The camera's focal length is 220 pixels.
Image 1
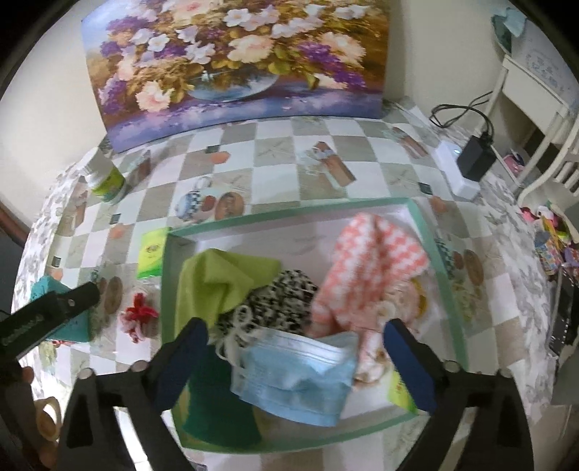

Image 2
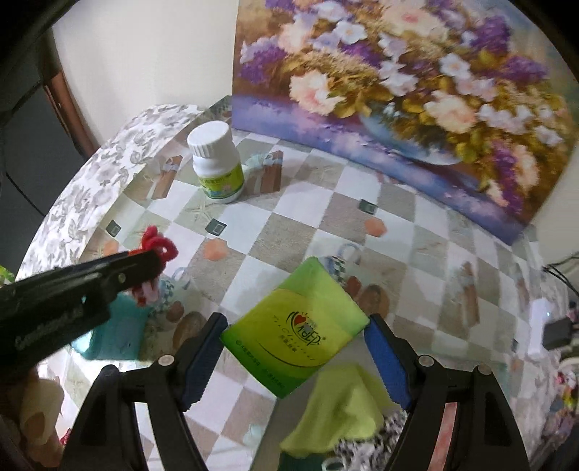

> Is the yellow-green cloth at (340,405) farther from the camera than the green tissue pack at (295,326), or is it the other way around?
The yellow-green cloth
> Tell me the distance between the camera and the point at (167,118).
About 15.9 inches
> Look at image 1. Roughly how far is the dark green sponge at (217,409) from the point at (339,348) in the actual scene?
About 4.4 inches
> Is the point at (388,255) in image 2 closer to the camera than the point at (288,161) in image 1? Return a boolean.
True
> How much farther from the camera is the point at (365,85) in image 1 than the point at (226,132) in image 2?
4.0 inches
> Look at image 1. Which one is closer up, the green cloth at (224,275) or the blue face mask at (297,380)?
The blue face mask
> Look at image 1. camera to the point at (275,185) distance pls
About 11.2 inches
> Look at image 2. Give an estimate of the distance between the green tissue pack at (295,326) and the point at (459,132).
About 13.2 inches
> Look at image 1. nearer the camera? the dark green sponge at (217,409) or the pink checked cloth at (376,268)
The dark green sponge
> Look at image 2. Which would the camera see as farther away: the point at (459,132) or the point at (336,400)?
The point at (459,132)
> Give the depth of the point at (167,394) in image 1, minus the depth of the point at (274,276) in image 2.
-7.2 inches
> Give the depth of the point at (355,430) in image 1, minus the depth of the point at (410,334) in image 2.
-2.6 inches
